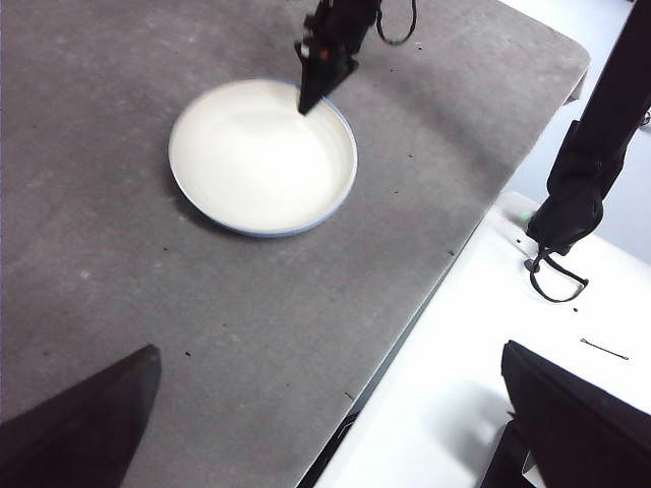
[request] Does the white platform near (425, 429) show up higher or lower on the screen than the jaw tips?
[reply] lower
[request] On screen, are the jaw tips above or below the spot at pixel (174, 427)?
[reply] above
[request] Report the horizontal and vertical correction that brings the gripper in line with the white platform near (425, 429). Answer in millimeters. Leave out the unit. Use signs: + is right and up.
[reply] 87, -248
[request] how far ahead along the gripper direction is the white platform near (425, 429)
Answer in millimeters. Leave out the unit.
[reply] 246
